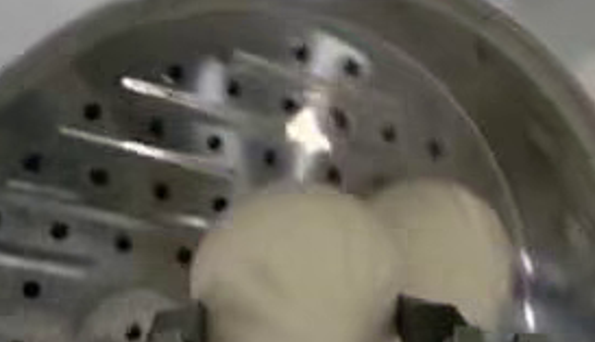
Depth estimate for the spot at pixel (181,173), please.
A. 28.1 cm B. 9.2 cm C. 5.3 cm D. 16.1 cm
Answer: A.
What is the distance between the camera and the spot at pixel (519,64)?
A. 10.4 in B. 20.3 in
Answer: A.
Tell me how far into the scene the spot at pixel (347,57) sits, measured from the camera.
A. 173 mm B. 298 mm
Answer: B.
